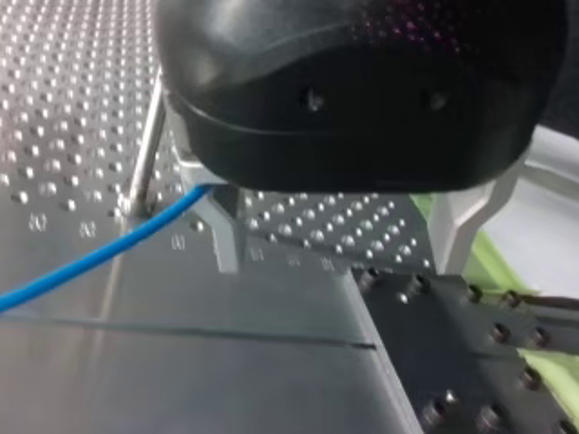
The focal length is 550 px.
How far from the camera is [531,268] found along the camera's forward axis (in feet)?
1.227

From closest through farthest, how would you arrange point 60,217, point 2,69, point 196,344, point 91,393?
1. point 91,393
2. point 196,344
3. point 60,217
4. point 2,69

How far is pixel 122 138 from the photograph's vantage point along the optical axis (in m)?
0.318

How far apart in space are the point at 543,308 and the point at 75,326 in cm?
27.8

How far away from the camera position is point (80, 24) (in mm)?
429

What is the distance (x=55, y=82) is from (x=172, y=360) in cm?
21.9

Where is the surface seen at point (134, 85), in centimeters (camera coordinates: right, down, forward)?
(-10.4, -8.9, 37.8)

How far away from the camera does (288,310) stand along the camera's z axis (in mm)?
250

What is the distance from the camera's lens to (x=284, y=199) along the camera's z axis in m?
0.330

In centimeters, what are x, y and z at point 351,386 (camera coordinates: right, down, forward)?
(2.6, 7.0, 22.6)

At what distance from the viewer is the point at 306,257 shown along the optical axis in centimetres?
28.9

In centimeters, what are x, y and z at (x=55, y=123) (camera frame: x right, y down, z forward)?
(-12.8, -5.1, 30.6)

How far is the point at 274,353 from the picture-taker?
0.225 m

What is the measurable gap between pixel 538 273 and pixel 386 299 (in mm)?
152

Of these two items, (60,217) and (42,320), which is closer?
(42,320)

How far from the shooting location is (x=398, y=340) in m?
0.254

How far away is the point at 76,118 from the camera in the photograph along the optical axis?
0.318 m

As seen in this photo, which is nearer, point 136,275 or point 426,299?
point 136,275

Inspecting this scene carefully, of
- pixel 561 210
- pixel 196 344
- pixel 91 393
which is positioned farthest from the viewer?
pixel 561 210

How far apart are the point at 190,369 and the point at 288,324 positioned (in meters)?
0.054

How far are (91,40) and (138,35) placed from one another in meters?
0.051

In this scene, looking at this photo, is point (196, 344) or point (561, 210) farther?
point (561, 210)

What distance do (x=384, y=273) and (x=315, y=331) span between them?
66 mm
